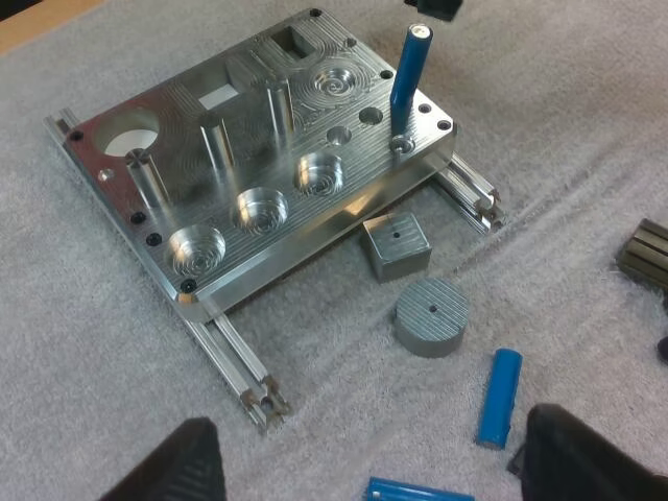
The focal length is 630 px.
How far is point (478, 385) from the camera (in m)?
0.432
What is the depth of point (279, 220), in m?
0.438
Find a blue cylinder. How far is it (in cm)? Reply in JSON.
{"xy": [499, 402], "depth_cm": 41.1}
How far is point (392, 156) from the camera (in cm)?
46.3
